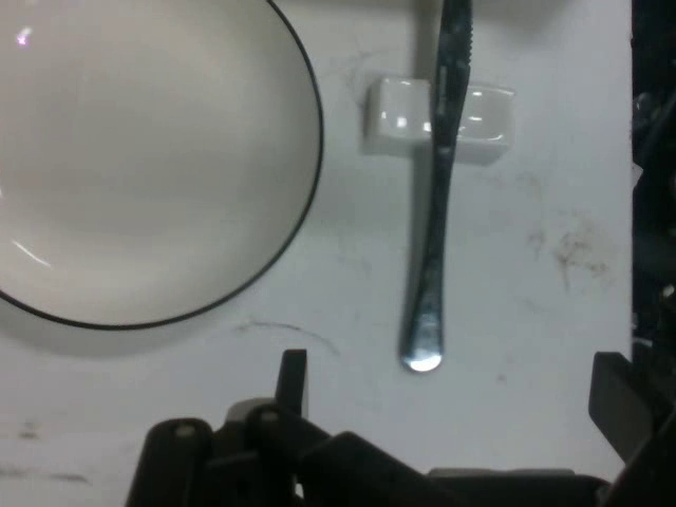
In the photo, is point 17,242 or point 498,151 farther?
point 498,151

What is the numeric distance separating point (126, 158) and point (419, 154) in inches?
5.84

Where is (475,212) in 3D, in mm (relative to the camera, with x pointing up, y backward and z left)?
(21, -341, -73)

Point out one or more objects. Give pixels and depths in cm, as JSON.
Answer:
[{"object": "knife", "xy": [436, 191], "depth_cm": 33.2}]

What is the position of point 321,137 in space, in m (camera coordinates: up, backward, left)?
(0.054, -0.302, 0.008)

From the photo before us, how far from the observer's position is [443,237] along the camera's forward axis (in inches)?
13.12

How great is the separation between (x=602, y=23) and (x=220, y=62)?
0.695 feet

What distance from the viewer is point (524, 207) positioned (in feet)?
1.133

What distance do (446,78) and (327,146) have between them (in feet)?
0.223

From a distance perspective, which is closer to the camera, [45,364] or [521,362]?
[45,364]

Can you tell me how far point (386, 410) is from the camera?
1.077ft

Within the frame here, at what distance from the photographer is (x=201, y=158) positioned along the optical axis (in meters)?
0.320

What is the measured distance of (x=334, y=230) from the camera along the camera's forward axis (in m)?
0.330

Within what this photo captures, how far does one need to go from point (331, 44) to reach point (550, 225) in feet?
0.498

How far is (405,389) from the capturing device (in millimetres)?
330

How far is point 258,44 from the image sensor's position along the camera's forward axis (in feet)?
1.043

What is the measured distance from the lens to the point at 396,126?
323 millimetres
